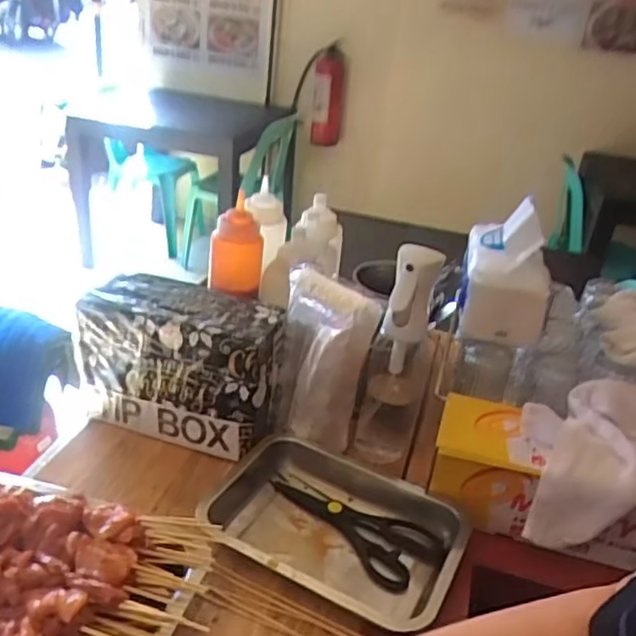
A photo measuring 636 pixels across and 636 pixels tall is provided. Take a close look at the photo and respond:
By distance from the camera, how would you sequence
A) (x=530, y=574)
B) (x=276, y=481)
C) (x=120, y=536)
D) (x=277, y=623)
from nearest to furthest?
(x=120, y=536) < (x=277, y=623) < (x=530, y=574) < (x=276, y=481)

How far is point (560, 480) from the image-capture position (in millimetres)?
672

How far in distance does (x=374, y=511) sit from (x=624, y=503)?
0.259 m

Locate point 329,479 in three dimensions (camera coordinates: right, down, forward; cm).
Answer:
(1.4, 18.8, 76.9)

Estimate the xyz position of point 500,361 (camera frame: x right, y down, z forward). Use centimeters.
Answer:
(22.4, 5.3, 81.0)

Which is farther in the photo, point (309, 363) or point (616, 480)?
point (309, 363)

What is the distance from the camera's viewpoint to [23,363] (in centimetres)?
138.0

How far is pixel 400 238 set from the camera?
6.386ft

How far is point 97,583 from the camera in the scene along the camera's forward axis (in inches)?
19.60

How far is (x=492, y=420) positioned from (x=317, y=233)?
375 mm

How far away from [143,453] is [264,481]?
0.152 meters

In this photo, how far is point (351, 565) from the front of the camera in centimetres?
69.0

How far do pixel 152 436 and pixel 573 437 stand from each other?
1.604ft

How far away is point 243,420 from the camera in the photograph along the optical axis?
760mm

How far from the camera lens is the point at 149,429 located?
806 mm

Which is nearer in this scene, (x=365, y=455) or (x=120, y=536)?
(x=120, y=536)

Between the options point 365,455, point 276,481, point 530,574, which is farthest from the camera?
point 365,455

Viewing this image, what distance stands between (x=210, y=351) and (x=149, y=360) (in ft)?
0.272

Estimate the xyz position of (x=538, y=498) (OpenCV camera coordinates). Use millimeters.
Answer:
(227, 185, 679)

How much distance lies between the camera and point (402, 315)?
2.407 ft

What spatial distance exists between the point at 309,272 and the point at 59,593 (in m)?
0.418

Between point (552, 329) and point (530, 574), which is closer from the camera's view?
point (530, 574)

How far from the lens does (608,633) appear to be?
0.347 metres
